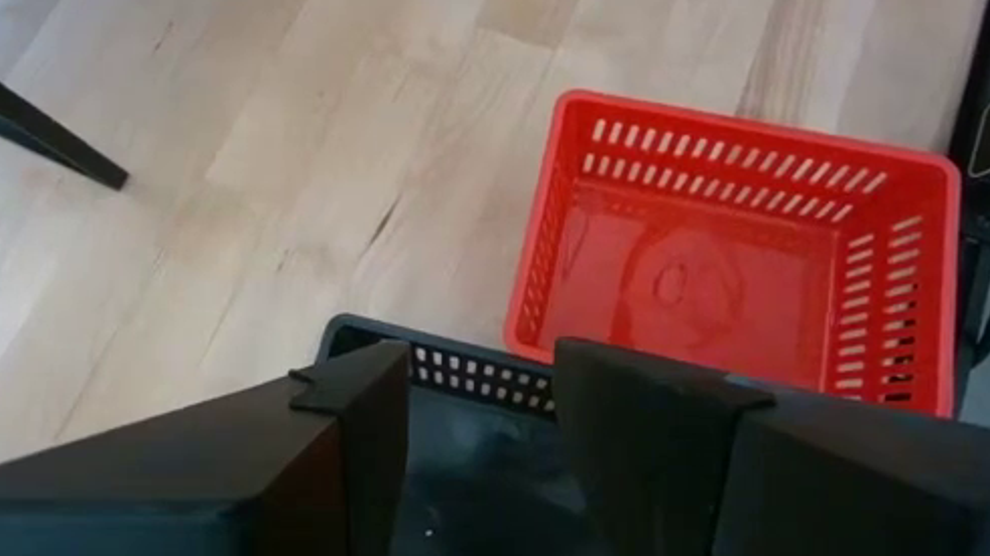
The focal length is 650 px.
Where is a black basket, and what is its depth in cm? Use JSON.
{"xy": [501, 554], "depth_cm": 27.4}
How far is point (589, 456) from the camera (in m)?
0.092
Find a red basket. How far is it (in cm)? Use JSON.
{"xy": [738, 248], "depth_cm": 30.6}
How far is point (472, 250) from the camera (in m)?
0.320
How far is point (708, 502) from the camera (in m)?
0.064
